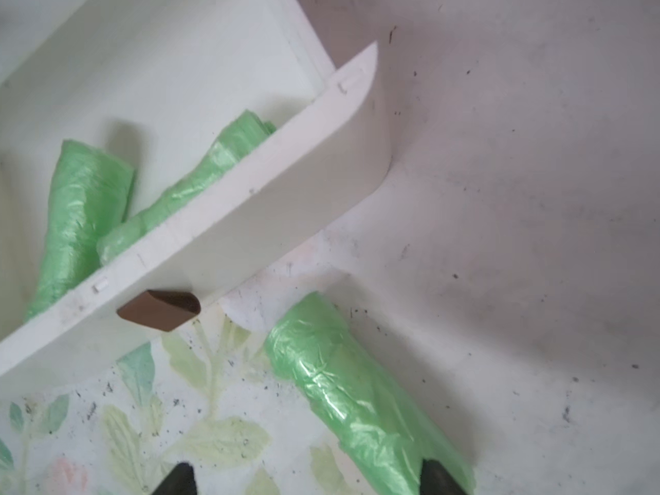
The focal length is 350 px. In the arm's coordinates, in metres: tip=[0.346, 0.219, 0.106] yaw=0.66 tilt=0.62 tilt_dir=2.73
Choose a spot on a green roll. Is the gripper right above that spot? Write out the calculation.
Green roll: pixel (344, 400)
Going straight down, the gripper lands at: (351, 413)
Gap right in the image ≈ -0.003 m
Gap up in the image ≈ 0.005 m
Image right, in the arm's axes = (cos(yaw), sin(yaw)) = (cos(0.66), sin(0.66)) = (0.790, 0.613)
Image up, in the arm's axes = (-sin(yaw), cos(yaw)) = (-0.613, 0.790)
Move = gap right × image right + gap up × image up = -0.003 × (0.790, 0.613) + 0.005 × (-0.613, 0.790) = (-0.005, 0.002) m
Goal = tip + move = (0.346, 0.219) + (-0.005, 0.002) = (0.341, 0.221) m
Distance to move = √((-0.005)² + 0.002²) = 0.005 m
Lined up (within 0.02 m)? 0.005 < 0.02, so yes
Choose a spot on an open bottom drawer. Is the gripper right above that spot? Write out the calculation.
Open bottom drawer: pixel (248, 207)
Going straight down, the gripper lands at: (351, 413)
Gap right in the image ≈ -0.032 m
Gap up in the image ≈ 0.078 m
Image right, in the arm's axes = (cos(yaw), sin(yaw)) = (cos(0.66), sin(0.66)) = (0.790, 0.613)
Image up, in the arm's axes = (-sin(yaw), cos(yaw)) = (-0.613, 0.790)
Move = gap right × image right + gap up × image up = -0.032 × (0.790, 0.613) + 0.078 × (-0.613, 0.790) = (-0.073, 0.042) m
Goal = tip + move = (0.346, 0.219) + (-0.073, 0.042) = (0.273, 0.261) m
Distance to move = √((-0.073)² + 0.042²) = 0.084 m
Lined up (within 0.02 m)? 0.084 ≥ 0.02, so no
